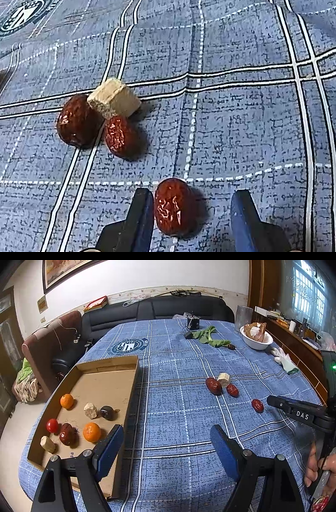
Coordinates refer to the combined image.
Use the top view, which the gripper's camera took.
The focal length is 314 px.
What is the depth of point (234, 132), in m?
0.192
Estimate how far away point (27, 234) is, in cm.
17.8
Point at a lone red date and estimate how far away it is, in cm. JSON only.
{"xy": [175, 213], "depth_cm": 14.9}
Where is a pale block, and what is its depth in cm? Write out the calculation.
Pixel: (114, 97)
Edge pixels: (99, 86), (130, 117)
Size in pixels = √((130 − 99)² + (117 − 86)²) = 44 px
True size ≈ 3.1 cm
Distance from the camera = focal length × true size / size in pixels = 314 × 3.1 / 44 = 22.1 cm
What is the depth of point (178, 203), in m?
0.152
